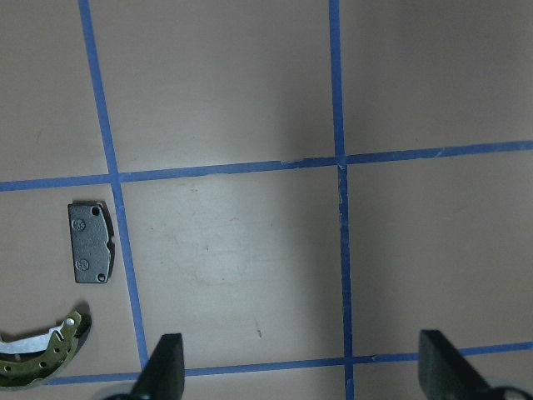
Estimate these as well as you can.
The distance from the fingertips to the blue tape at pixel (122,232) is 31 cm.
